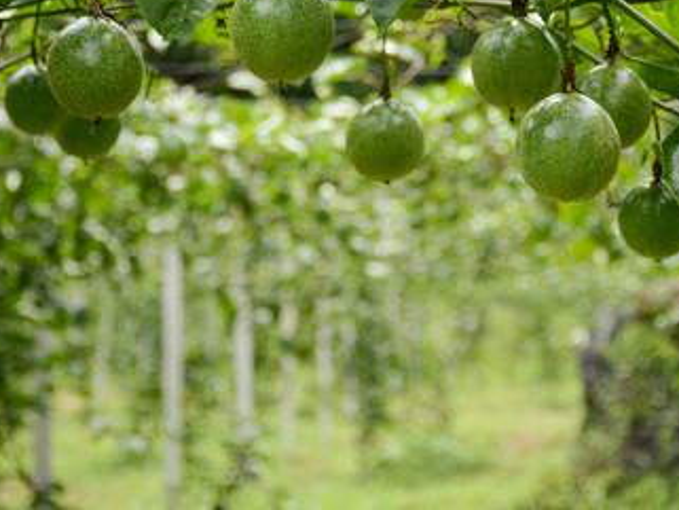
How wide should I open the fingers to get around the passion fruit @ [567, 147]? (in cm) Answer: 5.7
how far apart the small fruit @ [282, 26] and the passion fruit @ [567, 147]
(in cm) Answer: 17.6
Guess how far the small fruit @ [282, 26] is from the lens. (in cm) Answer: 92.1
